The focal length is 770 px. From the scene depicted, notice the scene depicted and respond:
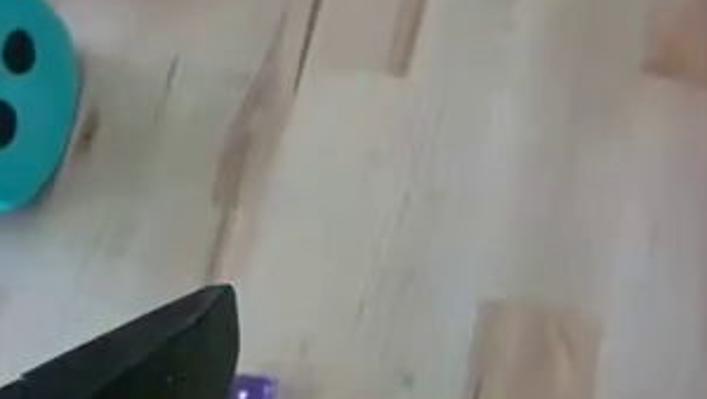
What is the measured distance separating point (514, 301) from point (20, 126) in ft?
0.631

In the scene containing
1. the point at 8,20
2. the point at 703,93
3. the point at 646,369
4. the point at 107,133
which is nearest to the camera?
the point at 646,369

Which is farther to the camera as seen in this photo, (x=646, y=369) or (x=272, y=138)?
(x=272, y=138)

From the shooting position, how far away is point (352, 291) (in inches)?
10.98

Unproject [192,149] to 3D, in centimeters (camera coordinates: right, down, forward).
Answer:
(-6.3, -2.0, 31.1)

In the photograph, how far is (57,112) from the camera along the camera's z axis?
31.4cm

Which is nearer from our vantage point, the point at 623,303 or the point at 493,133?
the point at 623,303

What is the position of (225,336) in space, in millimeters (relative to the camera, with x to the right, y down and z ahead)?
(-17, 18, 106)

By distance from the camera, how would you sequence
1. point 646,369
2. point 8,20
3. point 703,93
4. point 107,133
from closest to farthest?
1. point 646,369
2. point 703,93
3. point 8,20
4. point 107,133

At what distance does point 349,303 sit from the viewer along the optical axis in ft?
0.910

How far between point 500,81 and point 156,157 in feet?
0.458

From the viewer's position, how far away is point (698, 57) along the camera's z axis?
0.270m

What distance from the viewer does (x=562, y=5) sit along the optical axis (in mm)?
289

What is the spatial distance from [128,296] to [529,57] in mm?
177

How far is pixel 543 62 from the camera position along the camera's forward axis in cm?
28.4

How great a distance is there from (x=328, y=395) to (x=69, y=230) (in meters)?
0.125

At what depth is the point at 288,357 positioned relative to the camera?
0.912 ft

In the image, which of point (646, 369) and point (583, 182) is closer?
point (646, 369)

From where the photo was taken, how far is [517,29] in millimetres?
291

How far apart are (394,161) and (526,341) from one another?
82 millimetres

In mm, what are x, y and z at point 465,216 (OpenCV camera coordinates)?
(41, 6, 276)

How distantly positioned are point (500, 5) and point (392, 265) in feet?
0.363

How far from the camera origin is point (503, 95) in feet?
0.935
